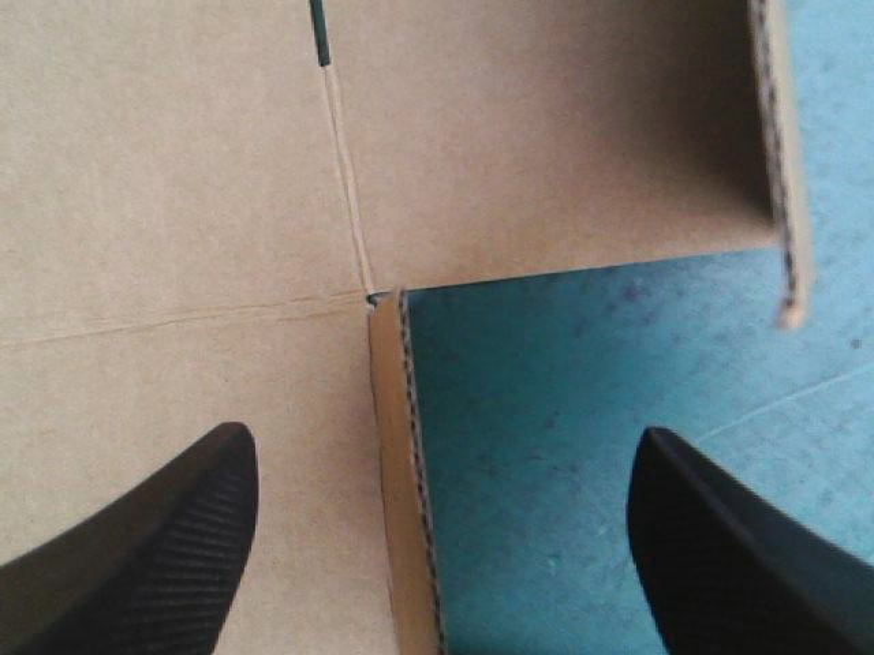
[request] How far does the hand need to go straight ahead to be even with the box at pixel (223, 173) (centimeters)? Round it.
[reply] 8 centimetres
[request] State the up/down offset of the box at pixel (223, 173) from the gripper's pointing line in the gripper frame. I need it in centimeters. Round it.
[reply] up 4 centimetres
[request] The box at pixel (223, 173) - right of the hand or not? (Y/N)
[reply] N
